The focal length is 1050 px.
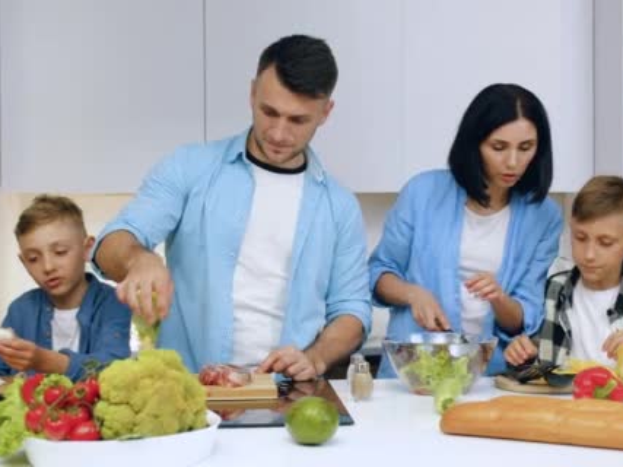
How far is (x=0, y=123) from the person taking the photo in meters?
3.71

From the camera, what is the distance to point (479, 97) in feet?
8.52

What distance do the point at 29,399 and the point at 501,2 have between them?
2797 mm

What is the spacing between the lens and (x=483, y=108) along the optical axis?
8.44 ft

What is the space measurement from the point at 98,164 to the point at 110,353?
4.75 ft

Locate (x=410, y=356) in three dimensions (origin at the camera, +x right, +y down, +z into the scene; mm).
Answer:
(197, 244, 2072)

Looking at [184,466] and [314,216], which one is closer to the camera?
[184,466]

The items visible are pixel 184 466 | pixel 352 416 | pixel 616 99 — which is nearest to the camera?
pixel 184 466

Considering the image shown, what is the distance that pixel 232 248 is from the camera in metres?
2.48

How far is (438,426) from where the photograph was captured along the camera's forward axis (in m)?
1.77

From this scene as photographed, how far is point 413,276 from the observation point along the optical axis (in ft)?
8.86

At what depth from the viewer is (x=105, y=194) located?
4049 millimetres

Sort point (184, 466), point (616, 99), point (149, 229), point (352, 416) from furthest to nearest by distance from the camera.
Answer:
1. point (616, 99)
2. point (149, 229)
3. point (352, 416)
4. point (184, 466)

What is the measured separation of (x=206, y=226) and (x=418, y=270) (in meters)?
0.57

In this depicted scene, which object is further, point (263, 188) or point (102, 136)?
point (102, 136)

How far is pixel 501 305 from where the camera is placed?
98.1 inches

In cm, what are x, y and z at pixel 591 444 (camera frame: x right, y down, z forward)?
(43, 32, 160)

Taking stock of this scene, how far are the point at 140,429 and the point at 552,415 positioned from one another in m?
0.64

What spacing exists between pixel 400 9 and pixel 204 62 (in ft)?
2.41

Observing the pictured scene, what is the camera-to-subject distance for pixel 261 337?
249cm

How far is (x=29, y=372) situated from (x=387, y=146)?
74.4 inches

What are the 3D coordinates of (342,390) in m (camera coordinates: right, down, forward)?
(0.06, 0.32, 2.17)
